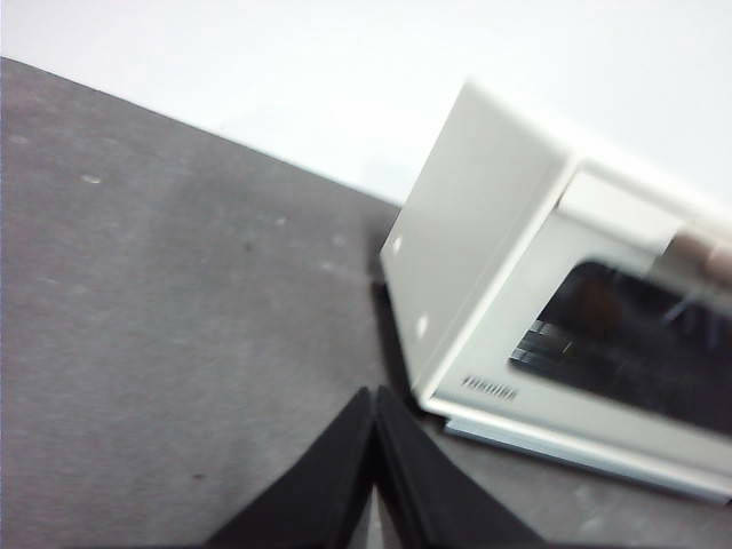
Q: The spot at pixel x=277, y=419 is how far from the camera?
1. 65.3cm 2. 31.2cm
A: 2
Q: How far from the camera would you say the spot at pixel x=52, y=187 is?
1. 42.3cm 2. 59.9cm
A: 1
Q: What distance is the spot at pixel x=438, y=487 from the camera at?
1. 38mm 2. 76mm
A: 2
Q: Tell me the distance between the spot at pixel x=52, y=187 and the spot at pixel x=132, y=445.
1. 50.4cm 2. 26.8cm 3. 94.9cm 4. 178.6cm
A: 2
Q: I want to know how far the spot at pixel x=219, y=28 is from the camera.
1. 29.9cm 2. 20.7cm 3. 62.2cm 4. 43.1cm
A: 3
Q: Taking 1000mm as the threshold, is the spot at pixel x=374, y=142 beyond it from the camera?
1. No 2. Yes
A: 1
